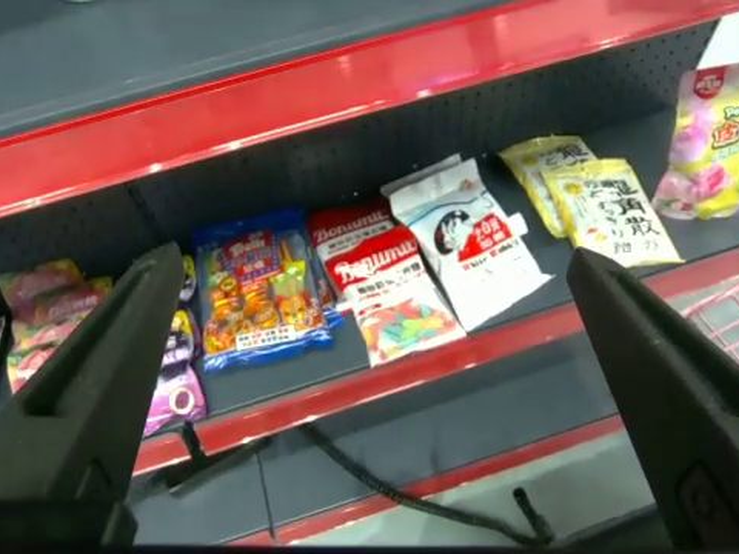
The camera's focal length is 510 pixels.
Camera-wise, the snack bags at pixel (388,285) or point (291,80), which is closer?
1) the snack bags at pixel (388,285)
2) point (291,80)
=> 2
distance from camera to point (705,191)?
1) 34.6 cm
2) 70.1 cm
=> 2
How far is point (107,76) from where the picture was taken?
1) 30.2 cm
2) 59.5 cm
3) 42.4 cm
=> 1
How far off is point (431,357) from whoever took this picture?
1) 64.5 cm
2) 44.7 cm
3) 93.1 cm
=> 1
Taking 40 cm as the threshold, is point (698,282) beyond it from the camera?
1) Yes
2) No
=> 1
